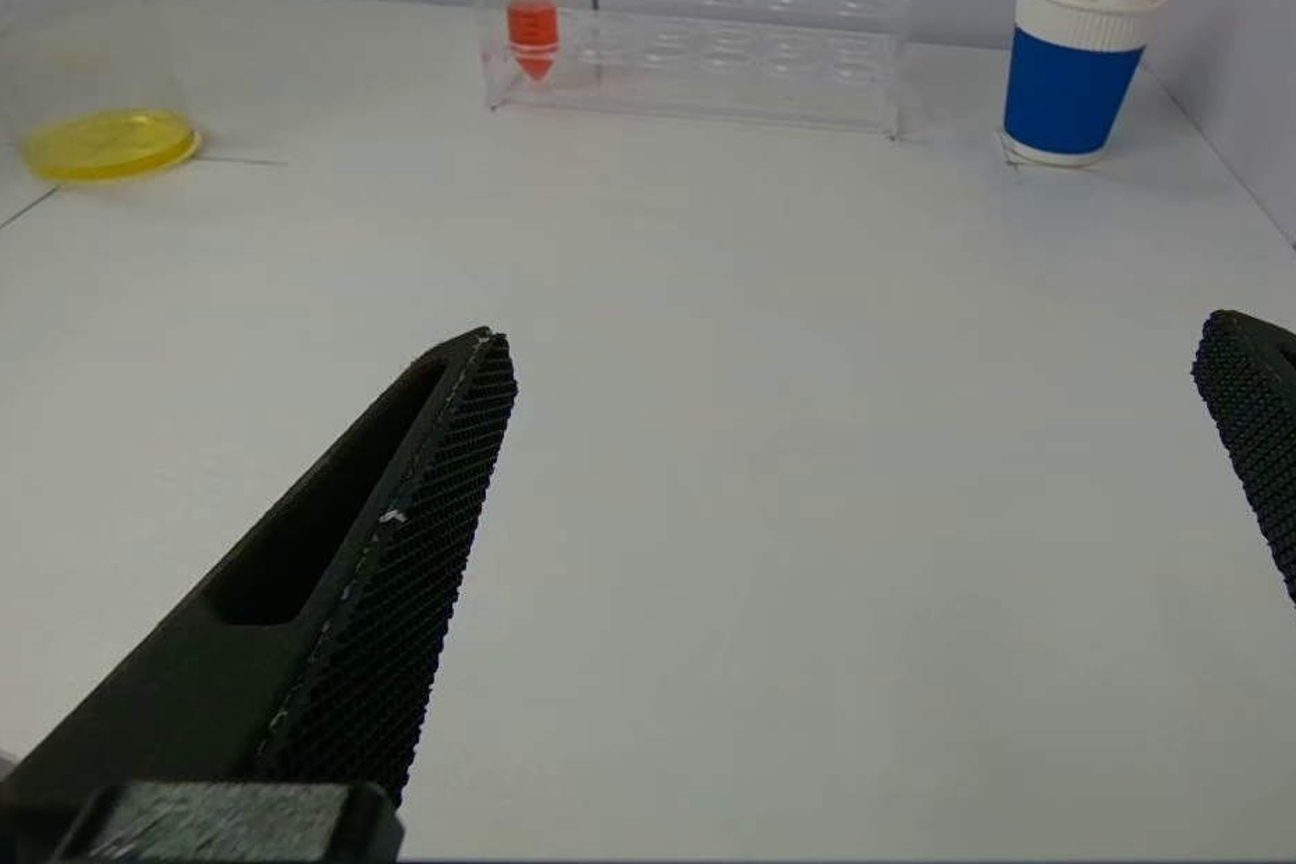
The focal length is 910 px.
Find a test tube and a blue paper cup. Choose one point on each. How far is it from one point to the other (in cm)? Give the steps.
Test tube: pixel (533, 21), depth ≈ 50.1 cm
Blue paper cup: pixel (1078, 38), depth ≈ 45.7 cm
Difference across the image ≈ 28.9 cm
Depth difference = 50.1 − 45.7 = 4.4 cm
Total distance = √(difference across the image² + depth difference²) = √(28.9² + 4.4²) = 29.2 cm
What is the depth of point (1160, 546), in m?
0.290
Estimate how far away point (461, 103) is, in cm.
52.1
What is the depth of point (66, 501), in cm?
27.2
